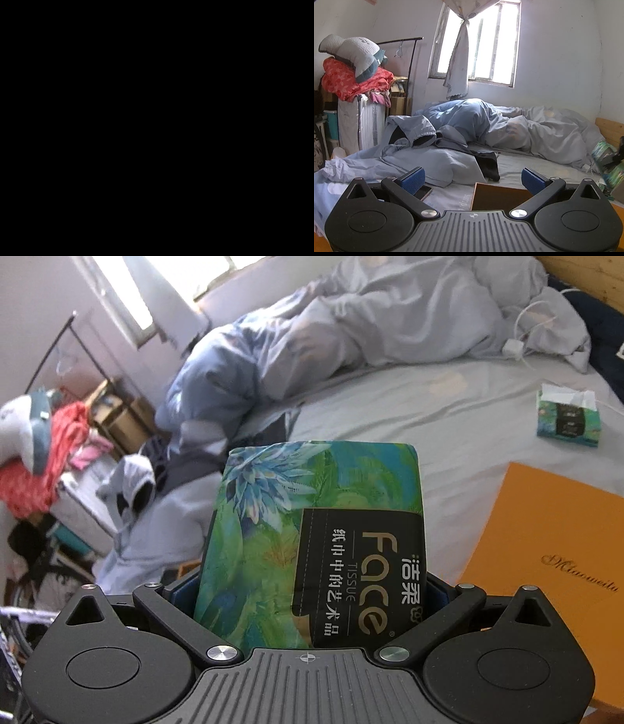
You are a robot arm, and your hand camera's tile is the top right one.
What's the depth of the phone at pixel column 425, row 192 in this frame? 0.45 meters
Can you estimate how far the suitcase at pixel column 367, row 124 is from the phone at pixel column 425, row 192? 0.84 meters
Which is closest to the camera between the rumpled grey-blue duvet at pixel column 511, row 124 and the brown box at pixel column 497, row 195? the brown box
distance from camera to the suitcase at pixel column 367, row 124? 0.97 meters
Looking at this photo, is the point at column 454, row 30 farther from the camera than the point at column 373, row 106? yes
